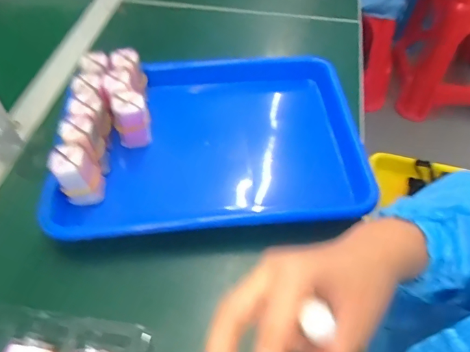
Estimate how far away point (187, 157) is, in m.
0.457
